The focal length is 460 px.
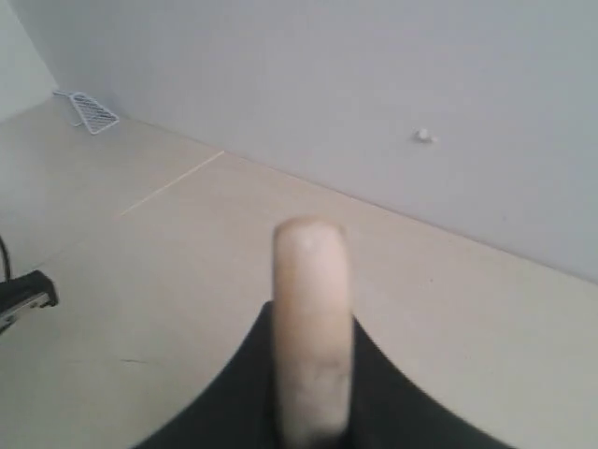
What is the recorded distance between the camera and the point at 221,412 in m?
0.070

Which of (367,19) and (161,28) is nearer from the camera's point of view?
(367,19)

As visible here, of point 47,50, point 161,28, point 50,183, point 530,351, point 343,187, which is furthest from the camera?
point 47,50

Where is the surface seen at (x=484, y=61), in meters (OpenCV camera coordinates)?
(0.154, -0.120, 0.383)

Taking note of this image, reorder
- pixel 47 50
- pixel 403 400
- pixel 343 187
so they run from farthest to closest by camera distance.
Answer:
pixel 47 50
pixel 343 187
pixel 403 400

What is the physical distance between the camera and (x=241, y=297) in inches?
22.02

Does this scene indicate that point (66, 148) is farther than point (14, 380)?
Yes

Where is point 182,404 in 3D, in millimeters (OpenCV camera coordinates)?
(-114, 195, 461)

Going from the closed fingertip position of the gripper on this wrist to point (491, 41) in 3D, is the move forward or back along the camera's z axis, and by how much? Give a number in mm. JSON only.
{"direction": "forward", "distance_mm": 249}

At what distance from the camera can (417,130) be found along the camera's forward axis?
1.599 ft

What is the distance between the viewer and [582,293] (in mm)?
426

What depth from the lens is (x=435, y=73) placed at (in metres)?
0.427

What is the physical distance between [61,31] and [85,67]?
0.392 ft

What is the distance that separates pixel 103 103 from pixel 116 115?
0.082 meters

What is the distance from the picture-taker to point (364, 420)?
2.70 inches

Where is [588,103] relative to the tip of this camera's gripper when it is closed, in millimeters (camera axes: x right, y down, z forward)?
(211, -110, 219)

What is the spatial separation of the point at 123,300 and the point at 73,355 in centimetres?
8.9

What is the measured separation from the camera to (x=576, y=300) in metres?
0.421

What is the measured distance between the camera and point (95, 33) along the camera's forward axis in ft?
3.634

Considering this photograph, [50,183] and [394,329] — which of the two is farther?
[50,183]

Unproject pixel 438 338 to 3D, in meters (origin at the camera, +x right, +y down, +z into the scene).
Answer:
(0.132, 0.122, 0.433)

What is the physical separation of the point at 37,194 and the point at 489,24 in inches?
39.48

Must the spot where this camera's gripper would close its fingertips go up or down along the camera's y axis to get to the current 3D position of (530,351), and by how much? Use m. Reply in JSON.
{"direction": "down", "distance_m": 0.089}

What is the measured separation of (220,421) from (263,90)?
64.0 centimetres

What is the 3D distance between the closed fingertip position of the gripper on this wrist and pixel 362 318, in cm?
37.3

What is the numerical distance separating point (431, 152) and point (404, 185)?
0.246ft

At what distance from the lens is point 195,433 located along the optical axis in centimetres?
6.6
